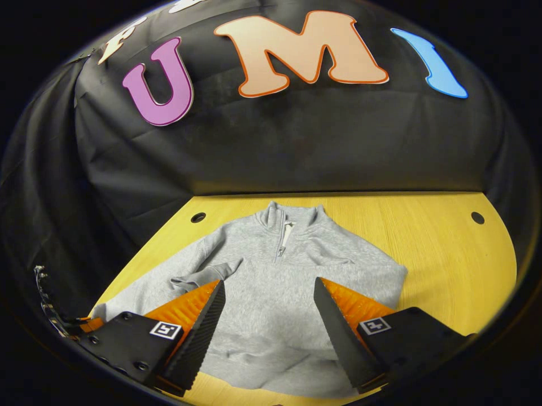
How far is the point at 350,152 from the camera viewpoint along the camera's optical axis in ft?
1.368

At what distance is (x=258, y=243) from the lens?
0.409 metres

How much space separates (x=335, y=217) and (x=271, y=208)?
0.566 feet

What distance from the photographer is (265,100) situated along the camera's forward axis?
0.392 meters

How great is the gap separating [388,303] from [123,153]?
89.4 cm

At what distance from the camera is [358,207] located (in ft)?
1.429

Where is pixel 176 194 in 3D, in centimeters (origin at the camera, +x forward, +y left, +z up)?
(66.4, 38.1, 4.2)

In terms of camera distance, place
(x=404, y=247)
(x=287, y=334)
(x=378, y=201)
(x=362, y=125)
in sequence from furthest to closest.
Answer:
(x=378, y=201), (x=362, y=125), (x=404, y=247), (x=287, y=334)

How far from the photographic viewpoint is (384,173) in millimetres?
413

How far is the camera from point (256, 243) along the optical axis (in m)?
0.412

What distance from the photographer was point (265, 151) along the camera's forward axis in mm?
491

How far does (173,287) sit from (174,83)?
60.3 cm

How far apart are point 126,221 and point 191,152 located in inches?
21.94

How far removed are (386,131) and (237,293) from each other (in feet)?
1.731

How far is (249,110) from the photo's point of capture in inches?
16.57

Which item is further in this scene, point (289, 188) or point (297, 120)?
point (289, 188)

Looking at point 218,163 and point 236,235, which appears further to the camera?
point 218,163

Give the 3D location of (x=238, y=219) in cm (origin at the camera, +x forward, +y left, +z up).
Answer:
(47.3, 8.6, -5.0)

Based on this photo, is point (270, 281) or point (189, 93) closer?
point (270, 281)

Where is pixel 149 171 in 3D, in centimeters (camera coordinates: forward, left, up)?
(56.8, 46.2, 13.9)

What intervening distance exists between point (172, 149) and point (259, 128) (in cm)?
30.9

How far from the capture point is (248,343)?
0.605ft

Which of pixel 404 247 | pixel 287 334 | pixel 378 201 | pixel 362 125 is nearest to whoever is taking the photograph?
pixel 287 334
